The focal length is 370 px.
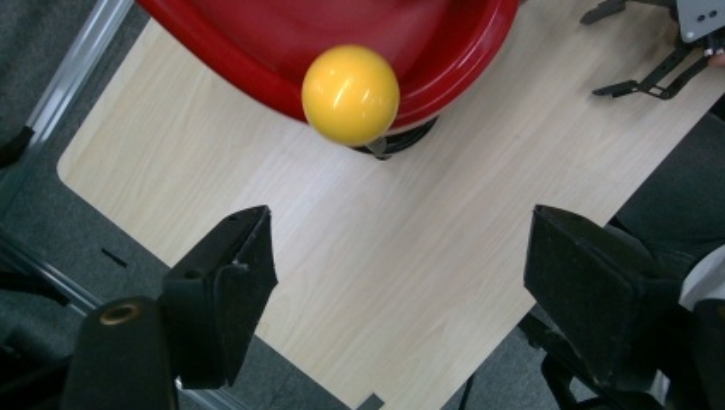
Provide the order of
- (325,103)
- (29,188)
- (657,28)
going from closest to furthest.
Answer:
(325,103), (657,28), (29,188)

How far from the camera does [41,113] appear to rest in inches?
43.81

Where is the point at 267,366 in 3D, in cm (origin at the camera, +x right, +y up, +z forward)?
(-30.2, -51.0, 116.8)

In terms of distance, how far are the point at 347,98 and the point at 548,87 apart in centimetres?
41.1

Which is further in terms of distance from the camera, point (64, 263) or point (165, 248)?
point (64, 263)

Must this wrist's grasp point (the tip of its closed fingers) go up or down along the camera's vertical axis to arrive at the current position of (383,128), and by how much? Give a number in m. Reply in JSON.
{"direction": "up", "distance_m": 0.031}

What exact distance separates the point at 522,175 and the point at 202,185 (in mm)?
397

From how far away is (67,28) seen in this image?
1142 millimetres

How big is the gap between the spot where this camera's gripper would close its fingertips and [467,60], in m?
0.07

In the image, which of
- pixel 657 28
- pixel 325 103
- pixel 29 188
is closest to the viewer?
pixel 325 103

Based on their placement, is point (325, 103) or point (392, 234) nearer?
point (325, 103)

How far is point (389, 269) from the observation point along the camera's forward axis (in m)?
0.47

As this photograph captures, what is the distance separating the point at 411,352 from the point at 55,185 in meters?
1.24

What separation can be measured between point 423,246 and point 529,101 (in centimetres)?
21.4

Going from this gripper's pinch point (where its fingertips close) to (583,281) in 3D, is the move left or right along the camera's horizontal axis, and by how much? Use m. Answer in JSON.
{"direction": "right", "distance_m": 0.036}

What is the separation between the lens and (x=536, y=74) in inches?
17.05

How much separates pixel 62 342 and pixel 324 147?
4.340 feet

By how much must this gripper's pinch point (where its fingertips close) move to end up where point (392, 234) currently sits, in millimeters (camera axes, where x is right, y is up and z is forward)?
(27, -29, 351)

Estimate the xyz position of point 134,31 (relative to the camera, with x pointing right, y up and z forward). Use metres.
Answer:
(-0.699, 0.532, 1.124)

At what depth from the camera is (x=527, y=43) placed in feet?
1.41

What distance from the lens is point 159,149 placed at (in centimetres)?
46.9

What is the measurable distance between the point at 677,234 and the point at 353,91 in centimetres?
63.7

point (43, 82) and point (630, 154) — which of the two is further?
point (43, 82)

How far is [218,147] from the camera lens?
464 millimetres

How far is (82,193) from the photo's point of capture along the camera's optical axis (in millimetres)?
482

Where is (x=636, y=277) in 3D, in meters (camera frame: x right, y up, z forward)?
(0.048, -0.013, 0.064)

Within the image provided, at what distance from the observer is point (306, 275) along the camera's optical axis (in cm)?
47.7
